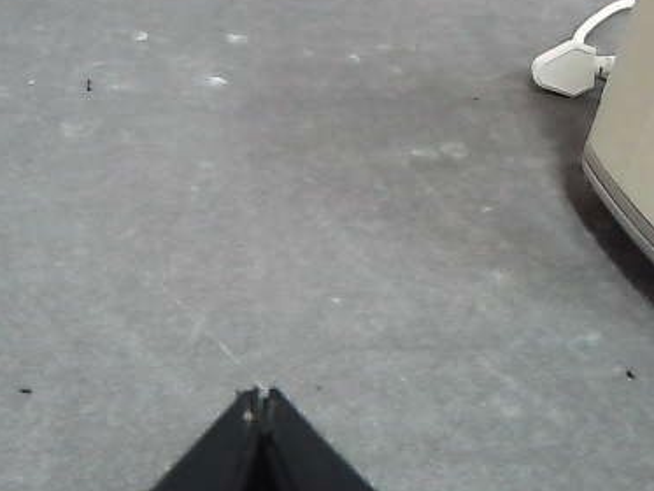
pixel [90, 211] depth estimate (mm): 353
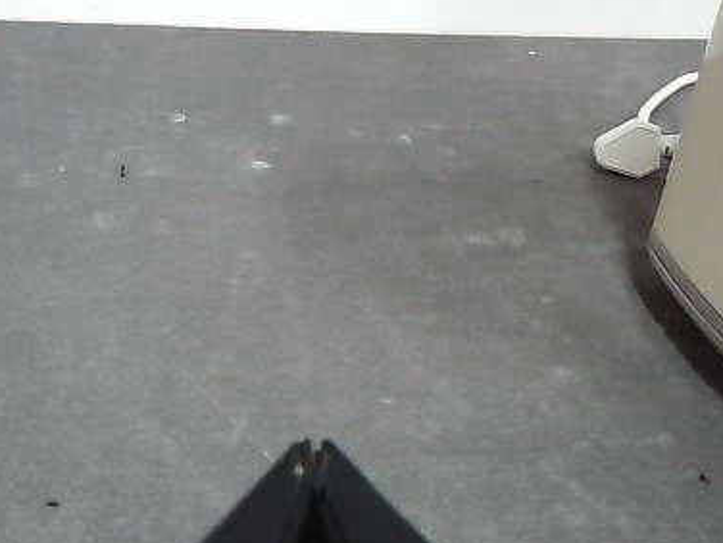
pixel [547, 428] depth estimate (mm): 325
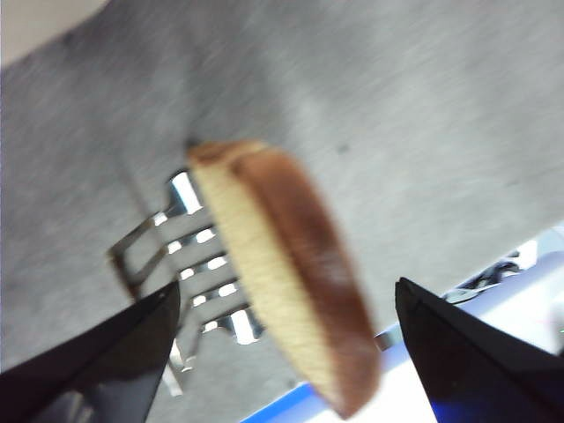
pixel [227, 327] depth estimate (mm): 260
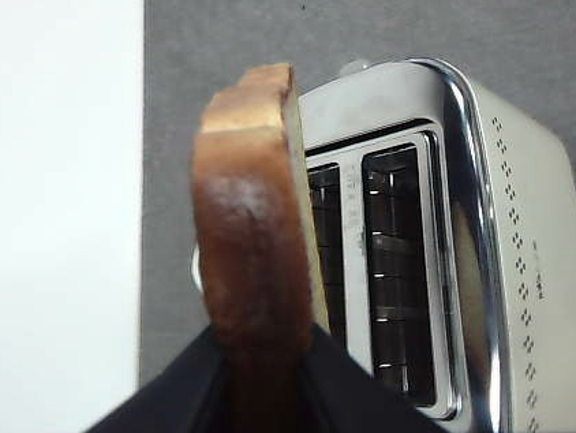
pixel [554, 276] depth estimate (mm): 372
